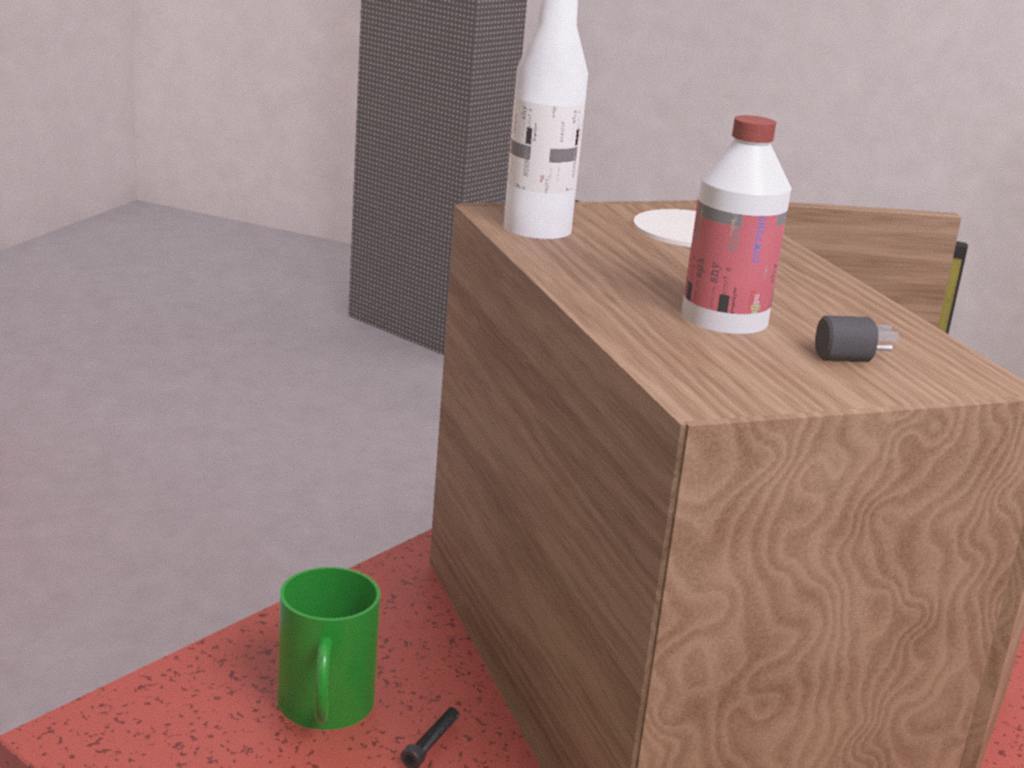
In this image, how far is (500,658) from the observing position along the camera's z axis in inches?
47.36

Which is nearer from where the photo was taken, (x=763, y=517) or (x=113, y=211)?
(x=763, y=517)

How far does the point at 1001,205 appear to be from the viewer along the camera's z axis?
13.762 ft

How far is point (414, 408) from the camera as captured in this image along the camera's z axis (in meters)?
3.770

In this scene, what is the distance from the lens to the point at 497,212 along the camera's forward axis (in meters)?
1.243

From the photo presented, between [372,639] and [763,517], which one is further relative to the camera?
[372,639]

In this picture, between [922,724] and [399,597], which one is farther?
[399,597]

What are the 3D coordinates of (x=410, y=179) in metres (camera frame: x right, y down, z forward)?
(-0.299, -0.603, 4.040)

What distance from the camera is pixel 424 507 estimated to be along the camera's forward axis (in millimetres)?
3255

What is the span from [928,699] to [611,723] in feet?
0.794

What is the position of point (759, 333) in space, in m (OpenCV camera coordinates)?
(0.182, -0.037, 1.009)

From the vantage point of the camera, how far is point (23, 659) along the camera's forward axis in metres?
2.576

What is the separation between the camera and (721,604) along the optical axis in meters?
0.911

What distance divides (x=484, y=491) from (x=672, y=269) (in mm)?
261

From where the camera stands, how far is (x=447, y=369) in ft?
4.277

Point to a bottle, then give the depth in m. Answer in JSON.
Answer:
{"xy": [737, 233], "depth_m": 0.975}

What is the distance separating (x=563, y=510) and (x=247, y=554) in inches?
81.25

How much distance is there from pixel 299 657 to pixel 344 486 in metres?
2.212

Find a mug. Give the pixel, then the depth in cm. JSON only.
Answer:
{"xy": [328, 648], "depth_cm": 109.0}
